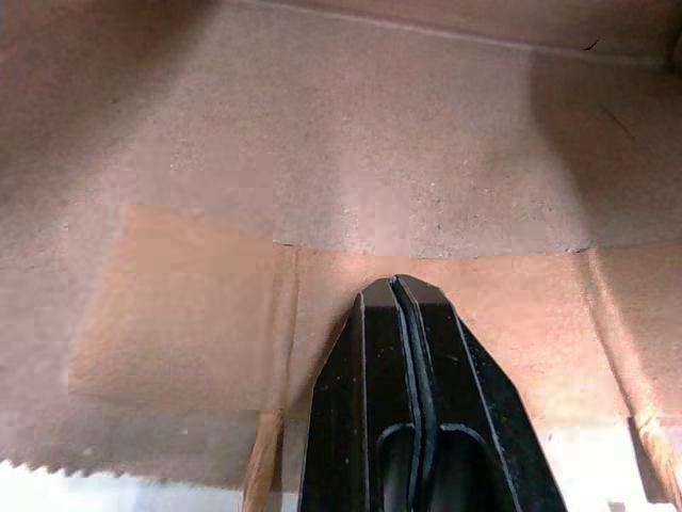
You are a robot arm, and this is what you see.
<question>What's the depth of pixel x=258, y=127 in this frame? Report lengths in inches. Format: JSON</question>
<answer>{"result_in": 5.1}</answer>
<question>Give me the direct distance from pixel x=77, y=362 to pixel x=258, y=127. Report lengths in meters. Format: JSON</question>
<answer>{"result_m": 0.081}</answer>
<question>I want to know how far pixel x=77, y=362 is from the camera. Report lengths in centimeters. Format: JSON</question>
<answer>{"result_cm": 8.3}</answer>
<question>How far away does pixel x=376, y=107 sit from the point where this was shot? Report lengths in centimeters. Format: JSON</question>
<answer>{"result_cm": 14.2}</answer>
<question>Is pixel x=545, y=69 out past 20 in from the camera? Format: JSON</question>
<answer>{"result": false}</answer>
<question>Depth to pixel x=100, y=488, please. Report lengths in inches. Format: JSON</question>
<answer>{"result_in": 3.0}</answer>
